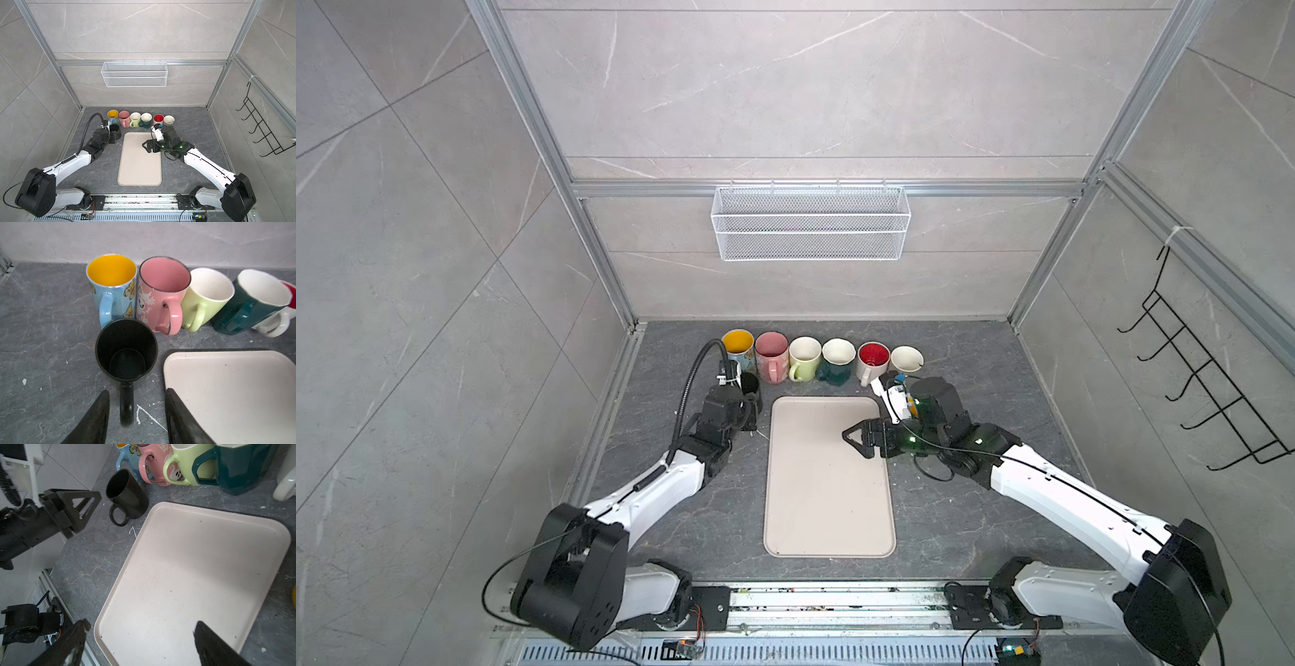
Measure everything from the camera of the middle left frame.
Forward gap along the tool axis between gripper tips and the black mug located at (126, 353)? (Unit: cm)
13.7 cm from the fingertips.
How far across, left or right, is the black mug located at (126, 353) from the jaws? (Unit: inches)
Something like 0.8 in to the left.
